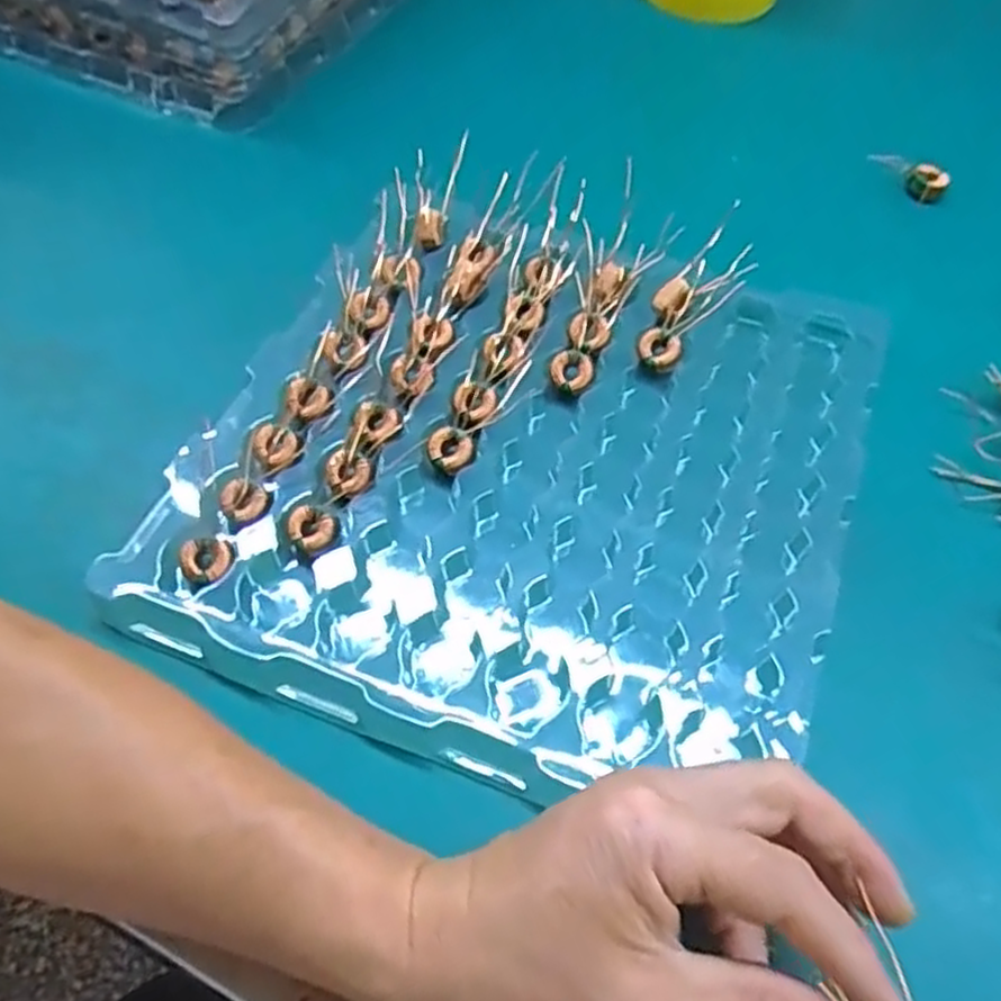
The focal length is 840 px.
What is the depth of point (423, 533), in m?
0.38
